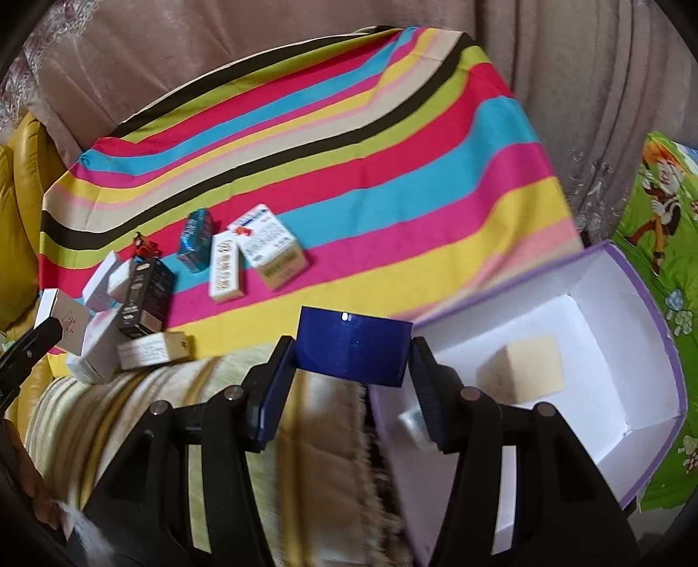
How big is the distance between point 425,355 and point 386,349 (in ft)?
0.054

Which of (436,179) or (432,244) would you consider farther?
(436,179)

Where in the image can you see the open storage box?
(628, 429)

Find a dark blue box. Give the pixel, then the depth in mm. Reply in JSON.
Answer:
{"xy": [353, 346], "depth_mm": 105}

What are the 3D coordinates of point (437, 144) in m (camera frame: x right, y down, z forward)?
(0.099, -0.151, 0.281)

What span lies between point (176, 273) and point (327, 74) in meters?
0.513

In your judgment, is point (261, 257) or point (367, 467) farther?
point (261, 257)

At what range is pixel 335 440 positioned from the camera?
0.127m

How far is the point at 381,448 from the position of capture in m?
0.141

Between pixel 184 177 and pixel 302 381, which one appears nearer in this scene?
pixel 302 381

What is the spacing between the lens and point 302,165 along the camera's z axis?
1.111 ft

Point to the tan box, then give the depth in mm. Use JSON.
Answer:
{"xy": [521, 371], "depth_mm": 167}

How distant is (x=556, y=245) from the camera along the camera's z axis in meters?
0.203

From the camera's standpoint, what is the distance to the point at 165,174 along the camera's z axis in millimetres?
436

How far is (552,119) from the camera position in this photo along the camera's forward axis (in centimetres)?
53.3

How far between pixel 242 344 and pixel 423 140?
0.984 ft

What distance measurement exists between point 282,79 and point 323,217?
0.456 m

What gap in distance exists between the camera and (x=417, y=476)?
0.674 ft

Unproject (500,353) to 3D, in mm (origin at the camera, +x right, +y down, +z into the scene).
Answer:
(123, 69, 194)

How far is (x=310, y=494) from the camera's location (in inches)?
3.65
